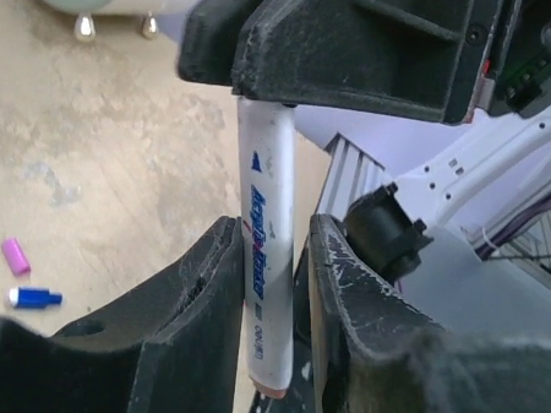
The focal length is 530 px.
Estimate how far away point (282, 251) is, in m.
0.120
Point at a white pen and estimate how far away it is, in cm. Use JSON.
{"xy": [266, 119], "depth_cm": 10.5}
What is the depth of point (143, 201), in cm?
55.0
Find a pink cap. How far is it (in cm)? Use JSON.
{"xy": [17, 261], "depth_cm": 42.1}
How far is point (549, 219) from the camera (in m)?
1.179
